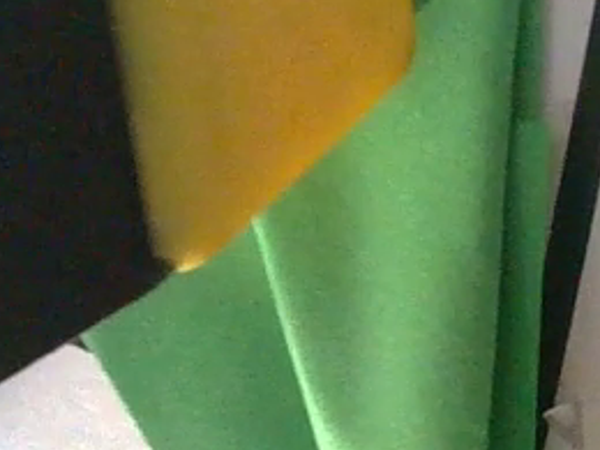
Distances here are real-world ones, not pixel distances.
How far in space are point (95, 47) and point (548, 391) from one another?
2.38 inches

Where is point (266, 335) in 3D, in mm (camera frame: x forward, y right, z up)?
(118, -4, -14)

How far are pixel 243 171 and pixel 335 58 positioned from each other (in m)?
0.016

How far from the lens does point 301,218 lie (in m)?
0.108

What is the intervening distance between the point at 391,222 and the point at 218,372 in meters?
0.036

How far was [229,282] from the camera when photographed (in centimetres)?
12.0

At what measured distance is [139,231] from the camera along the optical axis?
6.3 cm

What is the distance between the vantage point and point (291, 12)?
0.072m

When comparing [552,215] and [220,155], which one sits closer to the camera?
[220,155]

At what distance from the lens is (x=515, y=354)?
9.6 centimetres

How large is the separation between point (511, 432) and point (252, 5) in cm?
5.5

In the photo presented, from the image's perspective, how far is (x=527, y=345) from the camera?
9.5cm

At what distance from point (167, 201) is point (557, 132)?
45 mm

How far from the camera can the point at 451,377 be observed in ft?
0.326

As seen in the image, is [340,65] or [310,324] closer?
[340,65]

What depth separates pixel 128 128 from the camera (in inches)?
2.44

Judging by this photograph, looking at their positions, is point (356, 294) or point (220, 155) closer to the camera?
point (220, 155)

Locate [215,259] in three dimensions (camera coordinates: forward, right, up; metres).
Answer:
(0.120, -0.011, -0.005)

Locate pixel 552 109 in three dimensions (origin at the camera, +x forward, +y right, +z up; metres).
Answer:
(0.092, 0.025, 0.011)

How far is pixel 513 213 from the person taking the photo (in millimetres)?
95
